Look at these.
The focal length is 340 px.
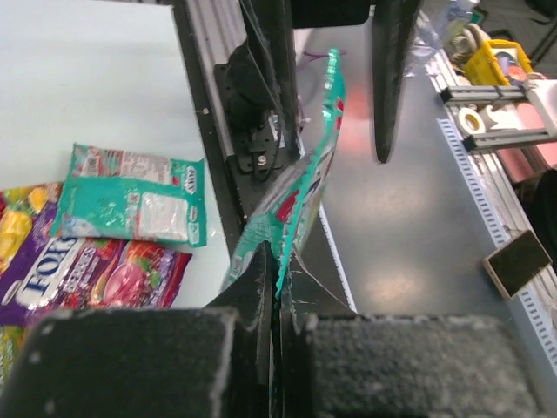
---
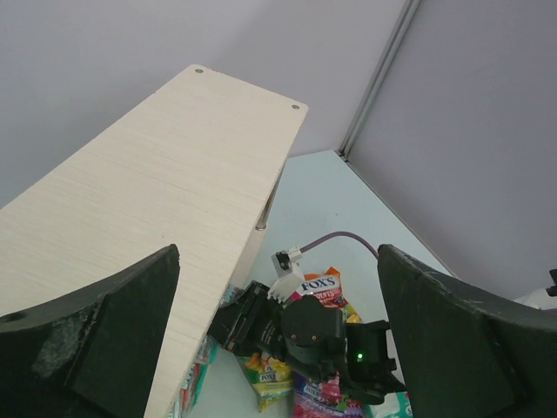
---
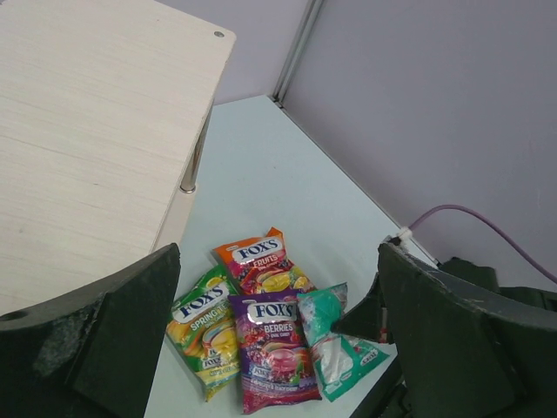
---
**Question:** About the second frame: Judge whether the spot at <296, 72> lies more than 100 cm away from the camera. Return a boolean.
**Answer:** False

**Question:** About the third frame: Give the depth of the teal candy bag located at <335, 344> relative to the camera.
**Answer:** 55.0 cm.

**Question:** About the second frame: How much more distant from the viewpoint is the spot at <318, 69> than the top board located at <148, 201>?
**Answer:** 50.7 cm.

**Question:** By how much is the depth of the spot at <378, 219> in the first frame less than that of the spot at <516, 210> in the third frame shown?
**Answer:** 13.9 cm.

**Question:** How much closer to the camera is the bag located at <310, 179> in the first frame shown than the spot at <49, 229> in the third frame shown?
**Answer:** 7.1 cm.

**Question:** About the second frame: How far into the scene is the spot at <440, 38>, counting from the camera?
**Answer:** 80.2 cm.

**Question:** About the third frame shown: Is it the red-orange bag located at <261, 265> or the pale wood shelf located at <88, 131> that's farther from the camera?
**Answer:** The red-orange bag.

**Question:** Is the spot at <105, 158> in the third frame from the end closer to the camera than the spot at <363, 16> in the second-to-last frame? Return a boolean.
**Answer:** True

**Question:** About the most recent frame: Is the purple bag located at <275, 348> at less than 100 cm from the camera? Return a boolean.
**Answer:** True

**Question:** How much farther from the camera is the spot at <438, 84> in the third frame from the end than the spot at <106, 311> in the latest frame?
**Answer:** 67.2 cm.

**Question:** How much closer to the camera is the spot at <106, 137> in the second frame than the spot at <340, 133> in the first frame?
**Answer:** 23.9 cm.

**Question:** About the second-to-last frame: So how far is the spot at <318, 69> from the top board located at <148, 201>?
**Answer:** 64.7 cm.

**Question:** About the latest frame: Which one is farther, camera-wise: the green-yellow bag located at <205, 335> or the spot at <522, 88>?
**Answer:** The spot at <522, 88>.

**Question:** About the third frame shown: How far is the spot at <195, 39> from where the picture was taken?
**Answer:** 37.1 cm.

